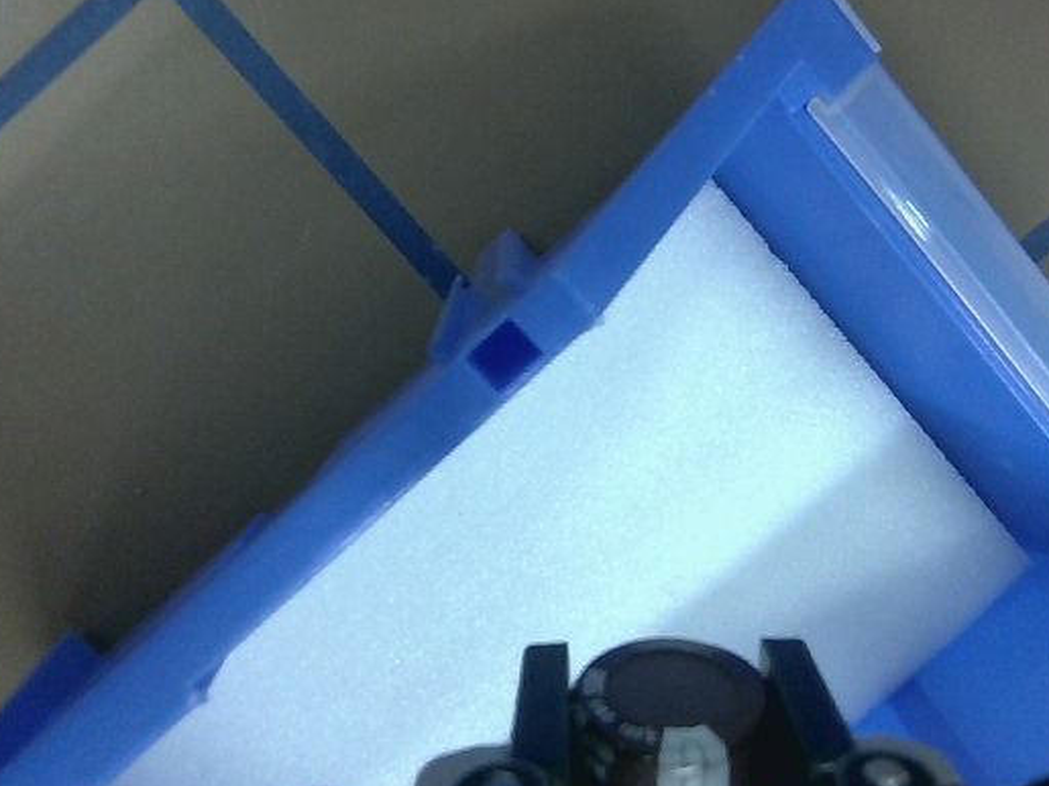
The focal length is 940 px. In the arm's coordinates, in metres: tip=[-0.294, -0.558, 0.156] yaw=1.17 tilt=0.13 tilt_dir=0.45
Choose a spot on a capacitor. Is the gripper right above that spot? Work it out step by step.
Capacitor: at (667, 711)
Going straight down, the gripper lands at: (589, 457)
Offset right in the picture ~ -0.005 m (as if seen from straight overhead; perspective puts the point's pixel right of the landing spot)
Offset up in the picture ~ 0.013 m (as if seen from straight overhead; perspective puts the point's pixel below the landing spot)
Picture right, in the arm's axes = (cos(yaw), sin(yaw)) = (cos(1.17), sin(1.17)) = (0.390, 0.921)
Picture up, in the arm's axes = (-sin(yaw), cos(yaw)) = (-0.921, 0.390)
Move = offset right * picture right + offset up * picture up = -0.005 * (0.390, 0.921) + 0.013 * (-0.921, 0.390) = (-0.014, 0.000) m
Goal = tip + move = (-0.294, -0.558) + (-0.014, 0.000) = (-0.308, -0.558) m
Length of the move = sqrt((-0.014)**2 + 0.000**2) = 0.014 m
Lined up (within 0.02 m)? 0.014 < 0.02, so yes
